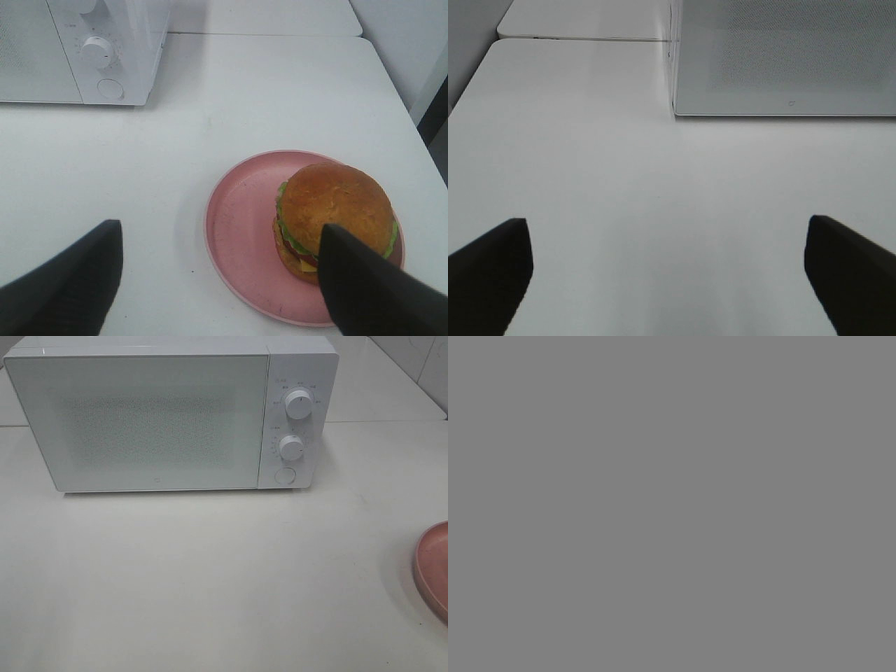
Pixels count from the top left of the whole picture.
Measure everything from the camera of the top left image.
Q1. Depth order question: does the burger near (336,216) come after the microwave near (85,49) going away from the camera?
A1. No

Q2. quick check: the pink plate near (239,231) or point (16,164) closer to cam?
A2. The pink plate near (239,231)

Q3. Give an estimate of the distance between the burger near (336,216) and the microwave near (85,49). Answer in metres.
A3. 0.354 m

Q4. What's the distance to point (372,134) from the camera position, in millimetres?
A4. 506 mm

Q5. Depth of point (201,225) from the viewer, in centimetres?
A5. 40.3 cm

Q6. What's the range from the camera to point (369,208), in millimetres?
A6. 283 mm

